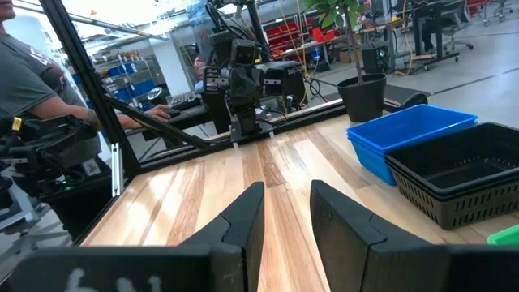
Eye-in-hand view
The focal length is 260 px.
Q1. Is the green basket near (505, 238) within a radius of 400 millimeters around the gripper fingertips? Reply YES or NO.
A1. YES.

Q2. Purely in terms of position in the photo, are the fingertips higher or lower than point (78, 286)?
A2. The fingertips are higher in the photo.

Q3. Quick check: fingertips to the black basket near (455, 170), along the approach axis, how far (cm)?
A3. 25 centimeters from the fingertips.

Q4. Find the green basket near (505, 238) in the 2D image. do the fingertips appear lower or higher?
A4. The fingertips are higher in the 2D image.

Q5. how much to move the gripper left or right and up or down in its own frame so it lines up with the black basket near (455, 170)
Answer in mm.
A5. You'd move 274 millimeters right and 112 millimeters down.

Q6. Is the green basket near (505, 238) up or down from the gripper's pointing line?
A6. You'd move down.

